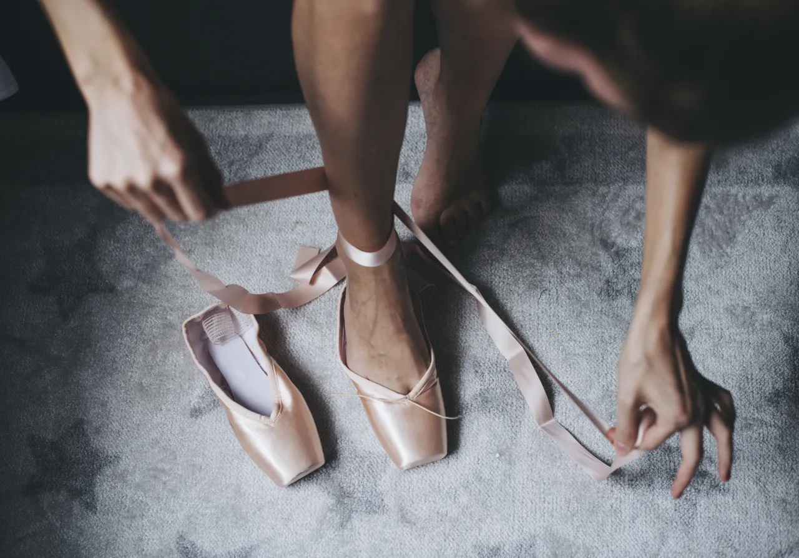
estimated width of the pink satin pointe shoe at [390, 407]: 2.6 in
